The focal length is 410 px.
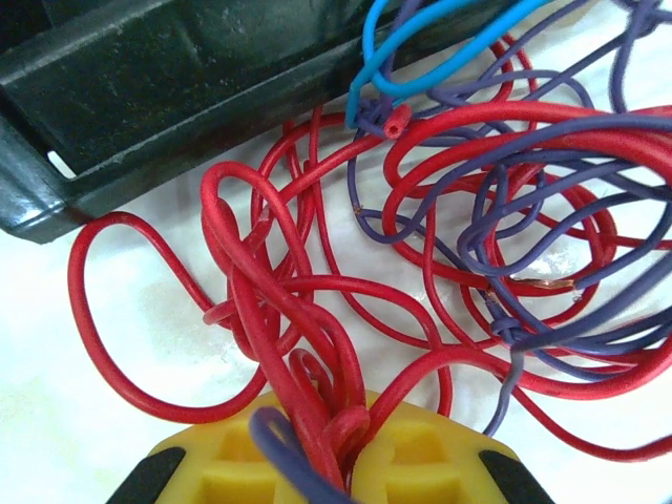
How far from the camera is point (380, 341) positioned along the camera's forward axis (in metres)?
0.125

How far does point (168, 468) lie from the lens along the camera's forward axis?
0.059 m

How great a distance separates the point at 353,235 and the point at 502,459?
0.245ft

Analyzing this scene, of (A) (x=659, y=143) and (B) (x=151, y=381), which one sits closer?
(A) (x=659, y=143)

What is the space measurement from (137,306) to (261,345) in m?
0.073

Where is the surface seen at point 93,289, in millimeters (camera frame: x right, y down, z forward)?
(-70, 10, 122)

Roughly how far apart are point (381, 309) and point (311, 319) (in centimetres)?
5.5

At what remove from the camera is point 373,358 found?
0.407 feet

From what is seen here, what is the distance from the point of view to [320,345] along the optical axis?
74 mm

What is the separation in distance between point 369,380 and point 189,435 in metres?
0.065

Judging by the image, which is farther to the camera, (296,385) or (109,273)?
(109,273)

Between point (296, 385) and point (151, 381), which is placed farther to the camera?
point (151, 381)

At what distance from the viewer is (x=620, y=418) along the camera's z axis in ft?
0.409

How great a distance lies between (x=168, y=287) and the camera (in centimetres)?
12.3

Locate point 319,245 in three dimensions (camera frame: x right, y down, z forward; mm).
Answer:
(-3, -3, 122)

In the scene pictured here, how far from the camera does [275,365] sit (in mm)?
65

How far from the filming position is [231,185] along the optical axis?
4.80 inches
